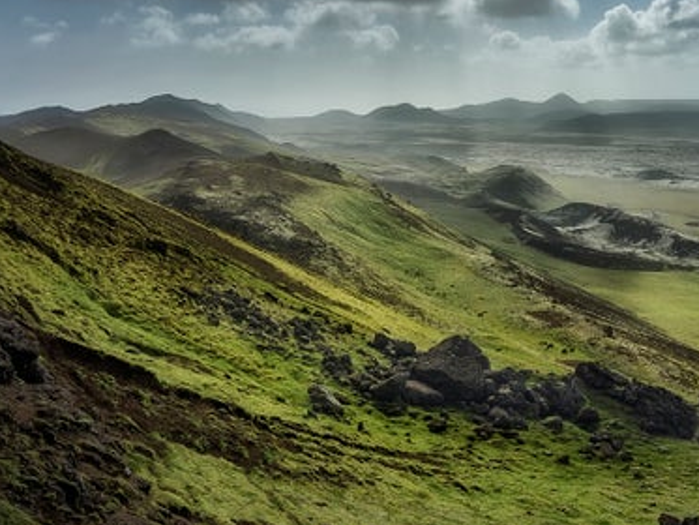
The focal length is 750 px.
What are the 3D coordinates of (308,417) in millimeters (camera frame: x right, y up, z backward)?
(-1659, -7622, -38719)

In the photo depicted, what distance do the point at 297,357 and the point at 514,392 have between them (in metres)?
14.2

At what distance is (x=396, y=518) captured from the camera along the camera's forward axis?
3042cm

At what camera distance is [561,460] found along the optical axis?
1667 inches

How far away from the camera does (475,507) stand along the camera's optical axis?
33.8 metres

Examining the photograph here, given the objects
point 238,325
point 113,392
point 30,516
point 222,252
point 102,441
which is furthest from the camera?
point 222,252

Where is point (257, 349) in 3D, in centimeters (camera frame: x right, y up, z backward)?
(-484, -507, -4647)

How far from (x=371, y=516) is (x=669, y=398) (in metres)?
30.7

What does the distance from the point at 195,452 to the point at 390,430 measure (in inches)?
569

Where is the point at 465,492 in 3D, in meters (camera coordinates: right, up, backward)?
(5.65, -10.90, -35.41)

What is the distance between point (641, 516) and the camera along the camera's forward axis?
35796 mm

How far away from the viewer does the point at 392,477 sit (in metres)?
34.8

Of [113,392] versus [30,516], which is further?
[113,392]

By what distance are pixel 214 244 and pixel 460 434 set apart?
32.0 meters

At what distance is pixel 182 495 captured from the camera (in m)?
25.3

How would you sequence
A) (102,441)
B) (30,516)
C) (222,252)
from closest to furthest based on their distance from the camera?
(30,516)
(102,441)
(222,252)

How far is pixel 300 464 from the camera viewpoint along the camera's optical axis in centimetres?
3264

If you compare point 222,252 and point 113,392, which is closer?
point 113,392

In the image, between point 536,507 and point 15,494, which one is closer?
point 15,494

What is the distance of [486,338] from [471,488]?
32.9 meters

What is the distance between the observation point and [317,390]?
137 ft

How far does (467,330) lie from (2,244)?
144 feet

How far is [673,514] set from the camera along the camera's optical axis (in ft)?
117
